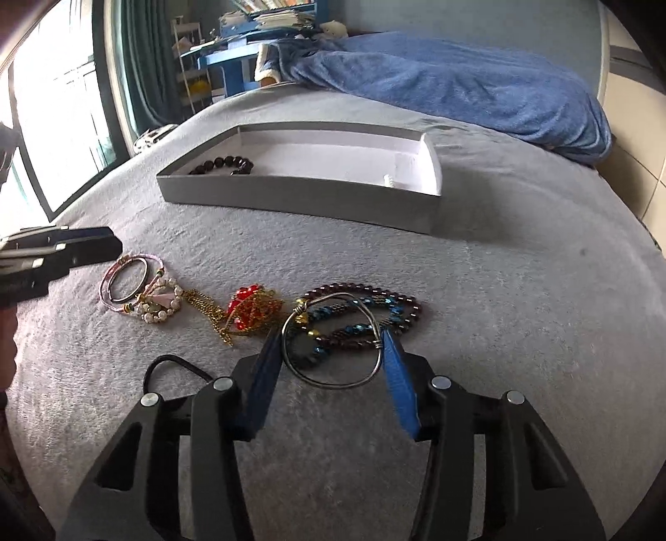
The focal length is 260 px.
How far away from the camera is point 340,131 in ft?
1.069

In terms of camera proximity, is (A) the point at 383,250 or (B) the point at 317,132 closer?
(A) the point at 383,250

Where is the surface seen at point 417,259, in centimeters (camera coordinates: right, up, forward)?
(6.5, 1.0, 18.2)

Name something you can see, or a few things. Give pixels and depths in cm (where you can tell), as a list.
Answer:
- blue towel [458, 83]: 59.5 cm
- grey blanket [500, 292]: 15.8 cm
- silver wire bangle [334, 339]
- grey tray [299, 198]: 20.6 cm
- window [55, 116]
- dark bead bracelet [220, 162]

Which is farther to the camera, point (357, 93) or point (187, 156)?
point (357, 93)

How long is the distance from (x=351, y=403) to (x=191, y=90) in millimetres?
2367

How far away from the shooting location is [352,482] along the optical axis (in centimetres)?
8.5

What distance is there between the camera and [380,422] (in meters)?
0.106

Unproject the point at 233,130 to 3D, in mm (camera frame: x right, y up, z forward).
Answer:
(-154, 227, 342)

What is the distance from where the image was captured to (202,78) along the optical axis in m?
1.480

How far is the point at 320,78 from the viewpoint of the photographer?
758 millimetres

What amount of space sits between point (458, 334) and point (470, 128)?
25.44 inches

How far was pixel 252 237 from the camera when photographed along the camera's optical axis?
0.201 meters

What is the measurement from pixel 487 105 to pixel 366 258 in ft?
2.693

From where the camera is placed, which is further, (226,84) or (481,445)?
(226,84)

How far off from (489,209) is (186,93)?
229.2 centimetres

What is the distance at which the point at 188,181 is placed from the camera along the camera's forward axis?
0.716 ft

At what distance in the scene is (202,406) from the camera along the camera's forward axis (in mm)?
62
